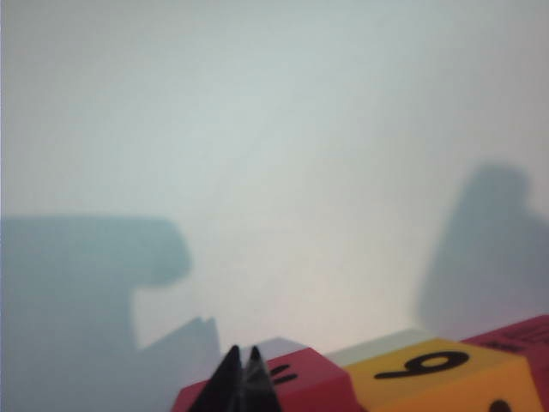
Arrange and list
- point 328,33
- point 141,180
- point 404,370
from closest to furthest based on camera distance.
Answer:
1. point 404,370
2. point 141,180
3. point 328,33

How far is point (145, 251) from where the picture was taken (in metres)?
0.150

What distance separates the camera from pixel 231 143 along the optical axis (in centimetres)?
16.4

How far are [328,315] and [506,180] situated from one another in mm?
103

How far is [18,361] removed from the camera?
0.448ft

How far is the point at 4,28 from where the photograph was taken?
0.161m

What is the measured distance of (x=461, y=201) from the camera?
0.173 m

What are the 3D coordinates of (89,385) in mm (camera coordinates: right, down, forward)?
(-68, 63, 138)

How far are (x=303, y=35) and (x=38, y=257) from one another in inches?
5.66

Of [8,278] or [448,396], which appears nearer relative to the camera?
[448,396]

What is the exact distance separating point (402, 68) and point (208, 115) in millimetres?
94

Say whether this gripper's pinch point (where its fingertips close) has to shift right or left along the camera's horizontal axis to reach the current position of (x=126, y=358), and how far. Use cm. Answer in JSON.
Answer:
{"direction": "left", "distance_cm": 4.7}

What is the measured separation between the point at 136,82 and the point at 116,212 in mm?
56

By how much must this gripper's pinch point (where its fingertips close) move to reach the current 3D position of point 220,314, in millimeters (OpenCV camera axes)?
(-14, 3, 54)

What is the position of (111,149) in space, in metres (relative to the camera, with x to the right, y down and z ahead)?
(-0.068, -0.023, 0.156)

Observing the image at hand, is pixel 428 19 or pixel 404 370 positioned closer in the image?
pixel 404 370

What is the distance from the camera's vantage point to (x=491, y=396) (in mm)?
107

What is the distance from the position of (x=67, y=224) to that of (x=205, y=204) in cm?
5.2

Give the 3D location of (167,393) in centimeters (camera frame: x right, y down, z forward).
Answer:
(-4.1, 6.7, 14.1)

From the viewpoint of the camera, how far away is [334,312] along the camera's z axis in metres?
0.155

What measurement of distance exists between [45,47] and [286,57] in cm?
10.1

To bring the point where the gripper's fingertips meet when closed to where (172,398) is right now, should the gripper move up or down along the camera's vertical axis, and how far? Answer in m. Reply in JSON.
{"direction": "down", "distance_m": 0.031}

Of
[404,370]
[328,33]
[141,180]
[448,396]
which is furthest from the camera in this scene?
[328,33]

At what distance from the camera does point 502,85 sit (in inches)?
7.43

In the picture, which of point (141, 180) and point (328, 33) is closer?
point (141, 180)

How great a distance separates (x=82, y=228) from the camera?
0.149 meters

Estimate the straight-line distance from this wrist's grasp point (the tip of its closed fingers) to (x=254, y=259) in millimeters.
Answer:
63
